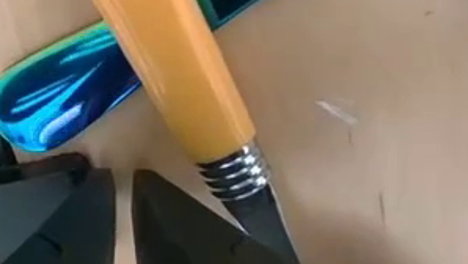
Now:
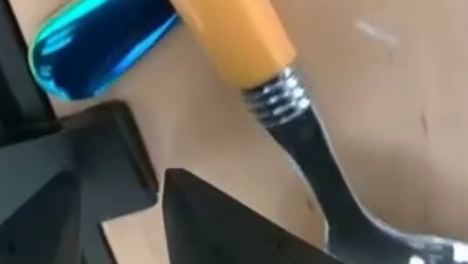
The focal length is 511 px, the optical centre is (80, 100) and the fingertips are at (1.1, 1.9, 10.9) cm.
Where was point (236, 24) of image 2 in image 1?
[197, 96]
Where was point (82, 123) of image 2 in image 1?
[42, 173]
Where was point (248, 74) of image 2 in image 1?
[208, 148]
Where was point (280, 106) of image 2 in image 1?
[238, 182]
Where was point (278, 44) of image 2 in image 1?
[238, 121]
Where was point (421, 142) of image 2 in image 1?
[378, 220]
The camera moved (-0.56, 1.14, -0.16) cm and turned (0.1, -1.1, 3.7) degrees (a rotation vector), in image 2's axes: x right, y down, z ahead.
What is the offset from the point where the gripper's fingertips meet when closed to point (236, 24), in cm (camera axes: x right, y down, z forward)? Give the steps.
Match in image 1: (197, 96)
Lens distortion: small
With the camera's turn undone = (197, 96) rotated by (-0.1, 1.1, -3.7) degrees = (207, 89)
Parallax in y = 89 - 24 = 65 px
Pixels from centre = 89 - 100 = -11 px
Depth = (focal length · move down - pixels from centre · move ahead) / parallax = (511 · 1.14 - (-11) · (-0.16)) / 65 = (582.54 - 1.76) / 65 = 580.78 / 65 = 8.9 cm
Right of the camera = (x - centre x) · depth / focal length = (236 - 80) · 8.9 / 511 = 2.7 cm
Down from the camera = (y - centre y) · depth / focal length = (24 - 100) · 8.9 / 511 = -1.3 cm
From the fingertips = (right, down, depth) - fingertips = (2.7, -1.3, 8.9) - (1.1, 1.9, 10.9) = (1.6, -3.2, -2.0) cm
If I closed now, would that point be between the fingertips? no
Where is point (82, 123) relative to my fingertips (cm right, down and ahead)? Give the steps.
Match in image 1: (42, 173)
Lens distortion: small
With the camera's turn undone = (42, 173) rotated by (-0.1, 1.1, -3.7) degrees = (57, 176)
Parallax in y = 176 - 123 = 53 px
Pixels from centre = 176 - 100 = 76 px
Depth = (focal length · move down - pixels from centre · move ahead) / parallax = (511 · 1.14 - 76 · (-0.16)) / 53 = (582.54 - (-12.16)) / 53 = 594.7 / 53 = 11.2 cm
Right of the camera = (x - centre x) · depth / focal length = (82 - 80) · 11.2 / 511 = 0.0 cm
Down from the camera = (y - centre y) · depth / focal length = (123 - 100) · 11.2 / 511 = 0.5 cm
From the fingertips = (right, down, depth) - fingertips = (0.0, 0.5, 11.2) - (1.1, 1.9, 10.9) = (-1.1, -1.4, 0.3) cm
If I closed now, would that point be between the fingertips? maybe
